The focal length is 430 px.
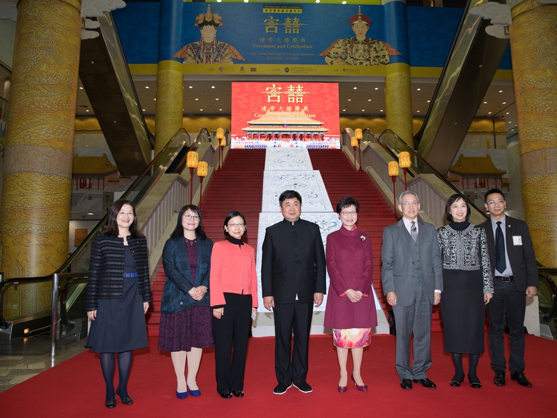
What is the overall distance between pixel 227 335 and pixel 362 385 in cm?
113

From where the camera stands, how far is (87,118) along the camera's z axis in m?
25.4

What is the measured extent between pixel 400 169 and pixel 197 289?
875 centimetres

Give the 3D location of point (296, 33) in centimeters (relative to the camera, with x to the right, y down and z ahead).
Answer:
(80, -782, 1931)

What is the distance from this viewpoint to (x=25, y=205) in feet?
24.6

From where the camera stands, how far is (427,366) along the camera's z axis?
141 inches

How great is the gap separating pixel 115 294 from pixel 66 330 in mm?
3113

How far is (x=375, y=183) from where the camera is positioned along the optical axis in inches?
448

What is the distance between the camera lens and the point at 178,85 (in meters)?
18.5

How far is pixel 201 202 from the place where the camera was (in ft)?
32.7

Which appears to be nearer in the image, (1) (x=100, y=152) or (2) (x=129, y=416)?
(2) (x=129, y=416)

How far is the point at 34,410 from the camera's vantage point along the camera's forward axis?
10.1 ft

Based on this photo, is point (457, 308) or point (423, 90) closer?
point (457, 308)

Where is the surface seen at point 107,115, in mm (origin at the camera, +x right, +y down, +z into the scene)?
(-5947, -3265, 15266)

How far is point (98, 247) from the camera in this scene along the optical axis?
3.26 metres

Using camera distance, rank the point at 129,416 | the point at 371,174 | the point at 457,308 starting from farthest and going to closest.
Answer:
the point at 371,174
the point at 457,308
the point at 129,416

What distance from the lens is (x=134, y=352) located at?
4.87 m

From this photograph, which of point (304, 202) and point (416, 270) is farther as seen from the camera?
point (304, 202)

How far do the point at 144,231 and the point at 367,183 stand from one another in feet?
20.8

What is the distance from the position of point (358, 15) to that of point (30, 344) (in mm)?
18468

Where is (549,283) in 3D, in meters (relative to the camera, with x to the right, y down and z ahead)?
(3.82, 1.05, 5.98)

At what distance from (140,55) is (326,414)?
63.4ft

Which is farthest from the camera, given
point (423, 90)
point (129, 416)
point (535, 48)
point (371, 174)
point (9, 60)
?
point (423, 90)
